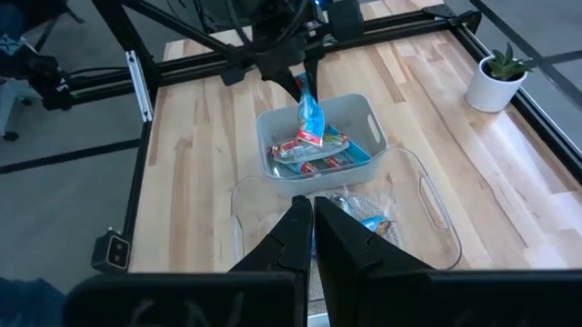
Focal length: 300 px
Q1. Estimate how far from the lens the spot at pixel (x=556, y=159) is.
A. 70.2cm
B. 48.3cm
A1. B

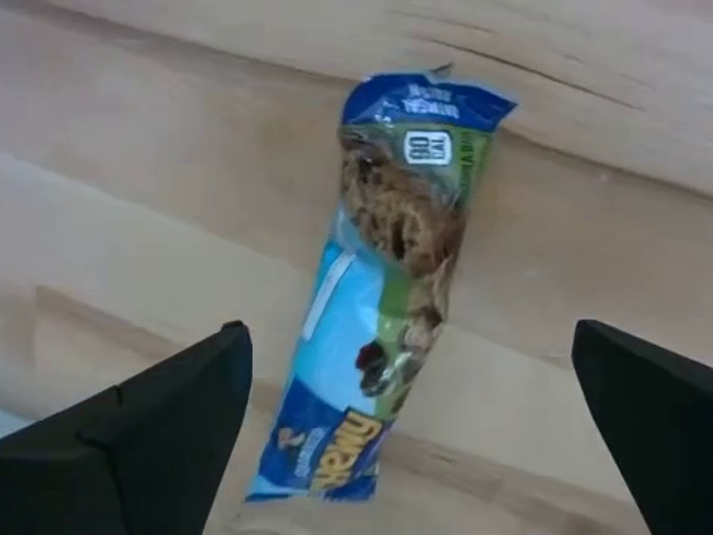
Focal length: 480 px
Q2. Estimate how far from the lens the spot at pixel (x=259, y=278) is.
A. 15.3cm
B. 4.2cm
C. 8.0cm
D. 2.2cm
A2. A

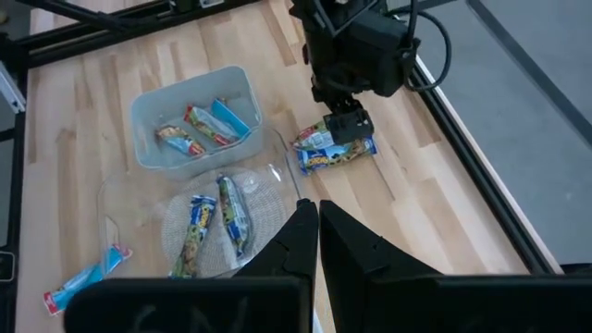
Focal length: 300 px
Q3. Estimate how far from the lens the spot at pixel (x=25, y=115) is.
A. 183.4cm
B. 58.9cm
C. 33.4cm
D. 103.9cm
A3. B

